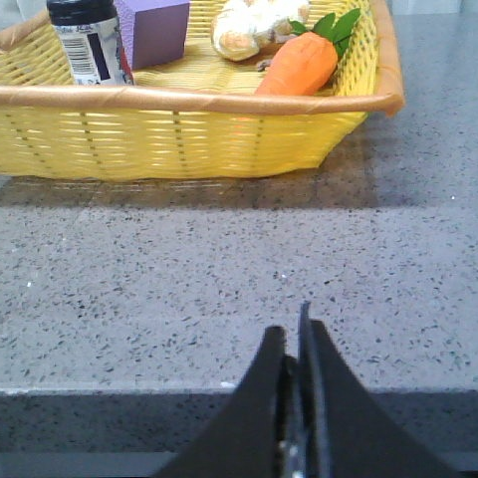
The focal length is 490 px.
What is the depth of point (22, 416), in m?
0.182
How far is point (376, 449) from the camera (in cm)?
6.7
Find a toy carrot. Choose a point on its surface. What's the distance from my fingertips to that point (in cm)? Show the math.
Where the fingertips would meet: at (299, 361), depth ≈ 11.7 cm
Toy carrot: at (304, 64), depth ≈ 33.8 cm
Ahead = object depth - fingertip depth = 33.8 - 11.7 = 22.1 cm
Right of the fingertips ≈ 0.9 cm
Down from the fingertips ≈ -14.4 cm
Total distance = sqrt(ahead^2 + right^2 + down^2) = sqrt(22.1^2 + 0.9^2 + (-14.4)^2) = 26.4 cm
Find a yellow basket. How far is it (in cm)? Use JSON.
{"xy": [191, 121], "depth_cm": 23.9}
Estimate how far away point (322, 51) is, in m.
0.351
